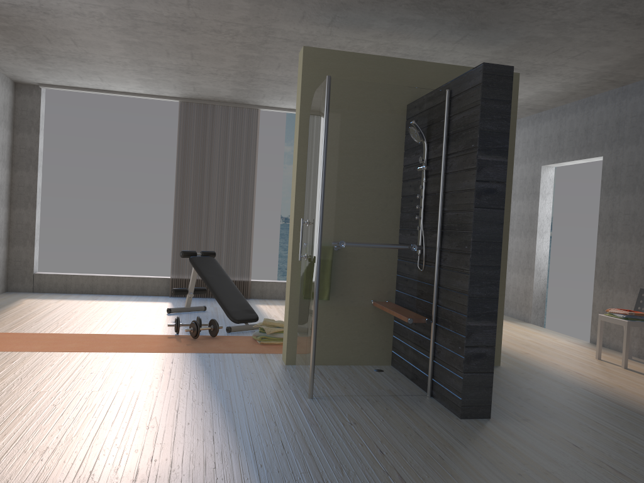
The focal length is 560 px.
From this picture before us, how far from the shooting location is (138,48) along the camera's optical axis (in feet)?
18.0

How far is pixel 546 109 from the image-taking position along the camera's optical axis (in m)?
7.10

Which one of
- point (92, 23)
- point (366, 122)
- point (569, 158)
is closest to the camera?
point (366, 122)

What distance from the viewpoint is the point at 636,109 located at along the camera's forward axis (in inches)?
223

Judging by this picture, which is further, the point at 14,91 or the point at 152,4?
the point at 14,91

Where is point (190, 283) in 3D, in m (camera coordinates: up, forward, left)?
(-0.50, 6.53, 1.54)

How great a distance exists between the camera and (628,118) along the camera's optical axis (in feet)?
18.9

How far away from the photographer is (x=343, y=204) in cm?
360

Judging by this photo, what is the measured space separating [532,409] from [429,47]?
10.4 feet

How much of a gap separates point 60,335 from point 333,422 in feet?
9.94

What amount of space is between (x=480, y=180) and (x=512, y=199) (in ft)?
15.9

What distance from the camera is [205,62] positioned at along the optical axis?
5874 millimetres

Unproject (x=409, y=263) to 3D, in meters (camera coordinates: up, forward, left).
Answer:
(-0.15, 3.71, -0.58)

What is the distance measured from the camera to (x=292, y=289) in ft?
14.5

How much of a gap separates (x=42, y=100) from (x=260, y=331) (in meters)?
4.80

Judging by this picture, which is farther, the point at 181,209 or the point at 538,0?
the point at 181,209

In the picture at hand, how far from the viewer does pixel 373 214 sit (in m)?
3.64

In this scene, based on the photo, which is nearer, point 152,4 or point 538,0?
point 538,0

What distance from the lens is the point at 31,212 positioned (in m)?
7.45

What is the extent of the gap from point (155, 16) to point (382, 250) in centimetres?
277

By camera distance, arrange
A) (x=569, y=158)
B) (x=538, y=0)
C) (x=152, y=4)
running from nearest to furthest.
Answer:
(x=538, y=0), (x=152, y=4), (x=569, y=158)

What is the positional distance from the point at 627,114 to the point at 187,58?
15.1ft

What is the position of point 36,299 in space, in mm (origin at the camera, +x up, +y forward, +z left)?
(-721, 6986, 3572)
